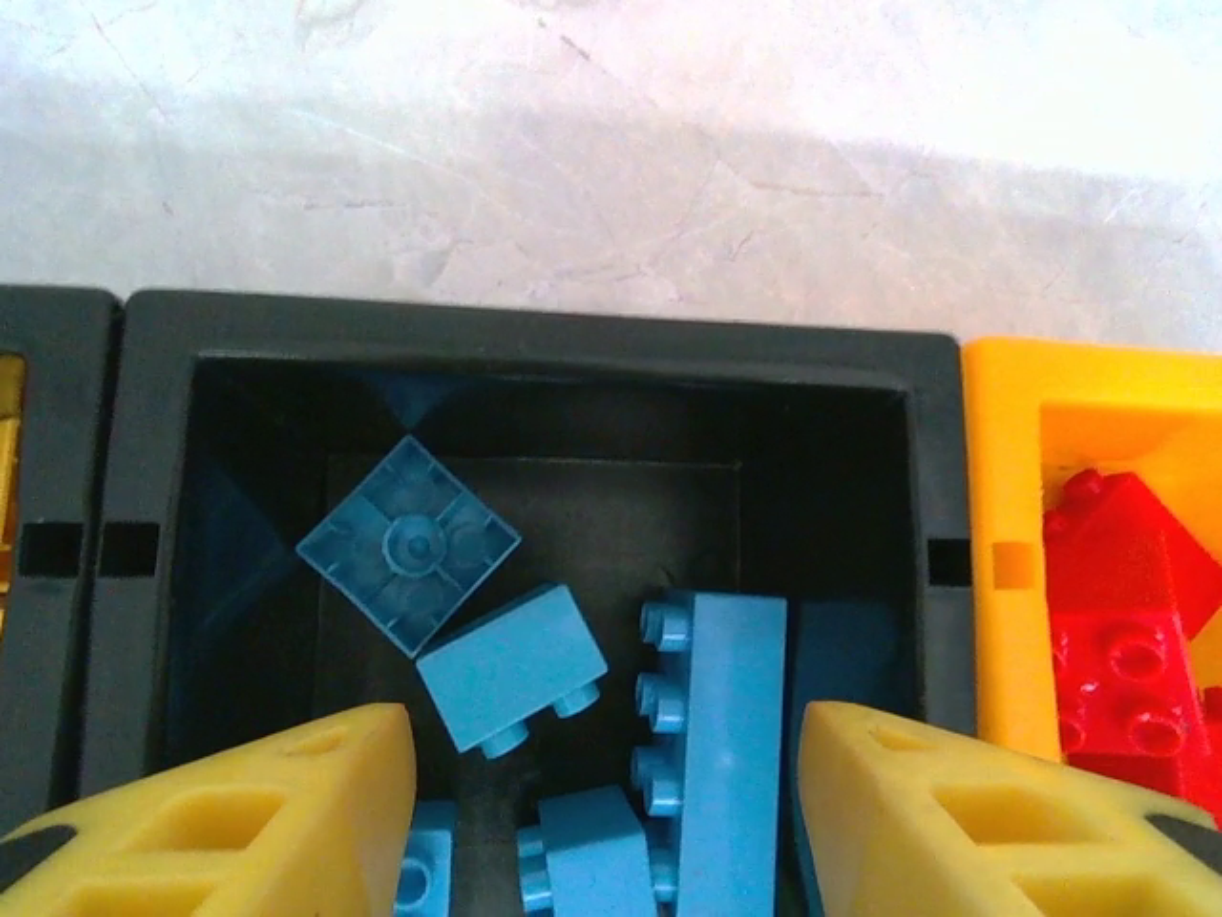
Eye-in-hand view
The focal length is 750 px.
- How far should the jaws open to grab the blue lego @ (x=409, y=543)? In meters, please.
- Close to 0.031 meters.
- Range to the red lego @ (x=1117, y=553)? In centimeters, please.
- 17.6 centimeters from the camera.
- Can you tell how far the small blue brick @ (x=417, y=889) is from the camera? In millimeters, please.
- Around 138 millimeters.
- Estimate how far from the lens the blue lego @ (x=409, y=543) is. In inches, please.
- I'd say 5.9 inches.
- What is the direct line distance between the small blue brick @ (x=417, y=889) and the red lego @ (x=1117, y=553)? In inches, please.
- The distance is about 6.7 inches.
